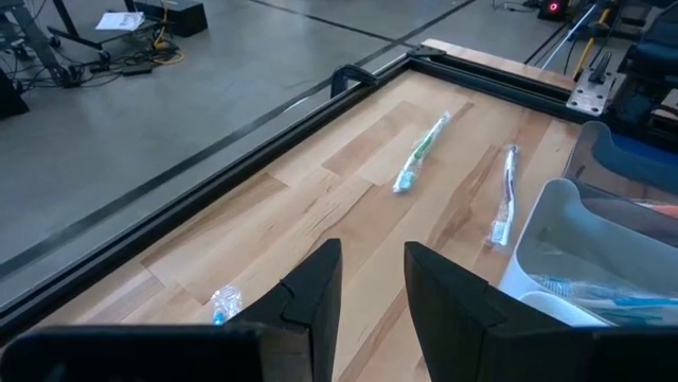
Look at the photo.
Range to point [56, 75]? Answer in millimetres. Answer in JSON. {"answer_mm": 2269}
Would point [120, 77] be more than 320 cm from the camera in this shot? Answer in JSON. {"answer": false}
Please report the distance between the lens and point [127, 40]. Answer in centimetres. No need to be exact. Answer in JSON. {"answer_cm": 265}
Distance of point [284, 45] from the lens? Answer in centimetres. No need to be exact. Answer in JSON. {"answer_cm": 290}
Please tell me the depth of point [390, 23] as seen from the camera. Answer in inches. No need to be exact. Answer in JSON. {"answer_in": 131}
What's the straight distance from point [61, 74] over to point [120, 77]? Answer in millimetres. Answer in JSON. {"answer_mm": 333}
